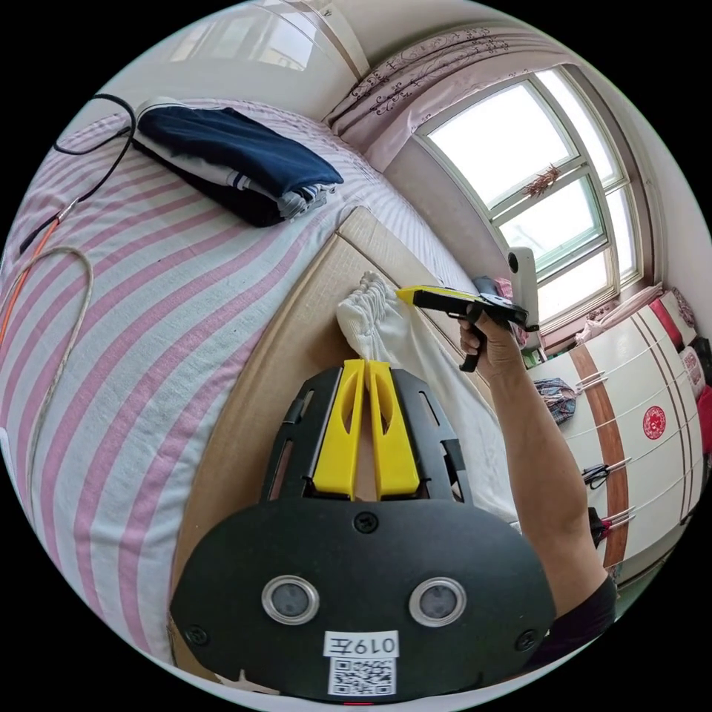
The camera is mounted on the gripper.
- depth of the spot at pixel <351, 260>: 39.1 centimeters
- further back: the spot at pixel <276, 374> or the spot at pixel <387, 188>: the spot at pixel <387, 188>
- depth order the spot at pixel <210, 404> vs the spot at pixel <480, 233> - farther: the spot at pixel <480, 233>
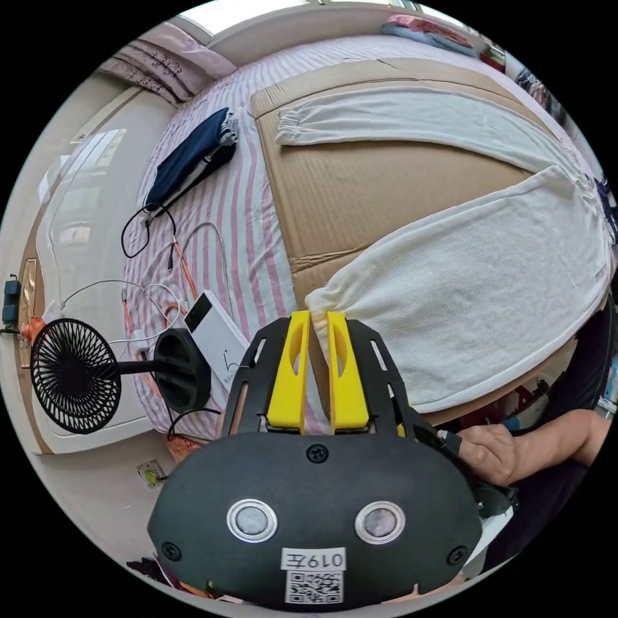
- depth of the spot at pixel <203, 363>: 35.9 centimeters
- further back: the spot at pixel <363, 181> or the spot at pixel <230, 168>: the spot at pixel <230, 168>
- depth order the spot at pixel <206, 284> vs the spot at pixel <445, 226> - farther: the spot at pixel <206, 284>
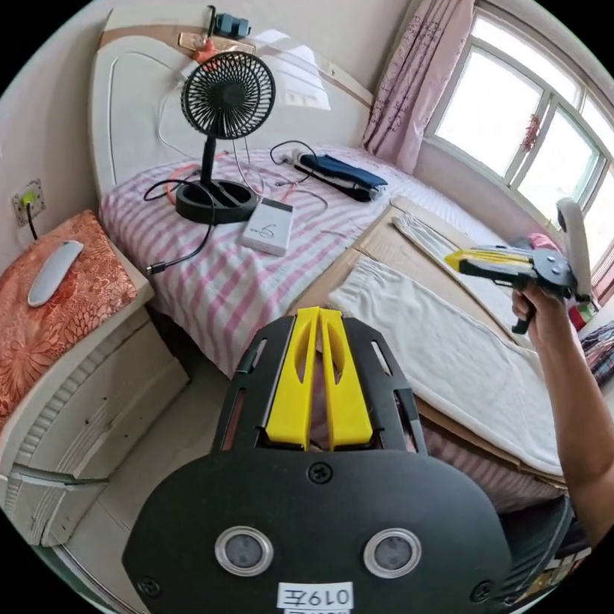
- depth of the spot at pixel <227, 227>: 46.0 centimeters
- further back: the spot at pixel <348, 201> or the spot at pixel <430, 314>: the spot at pixel <348, 201>
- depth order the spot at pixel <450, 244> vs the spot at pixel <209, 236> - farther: the spot at pixel <450, 244>
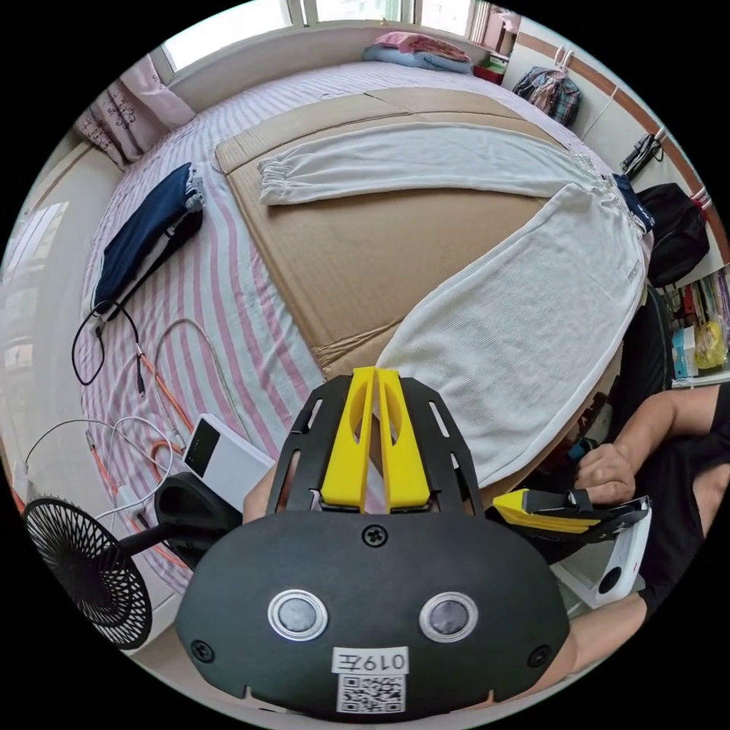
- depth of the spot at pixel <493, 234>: 31.6 centimeters
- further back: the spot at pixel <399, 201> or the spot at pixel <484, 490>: the spot at pixel <399, 201>
